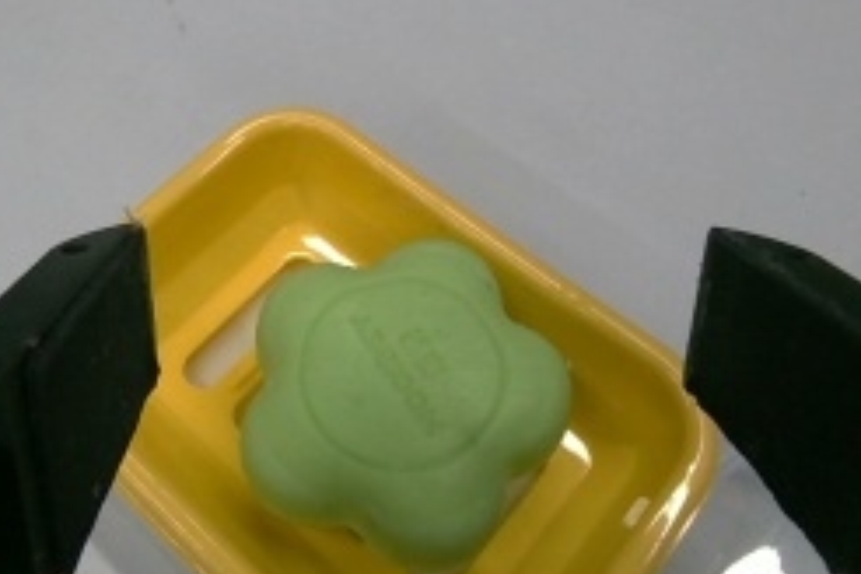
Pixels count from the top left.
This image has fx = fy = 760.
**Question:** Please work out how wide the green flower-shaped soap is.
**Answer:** roughly 6.1 centimetres

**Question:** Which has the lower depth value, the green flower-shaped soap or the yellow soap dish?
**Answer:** the green flower-shaped soap

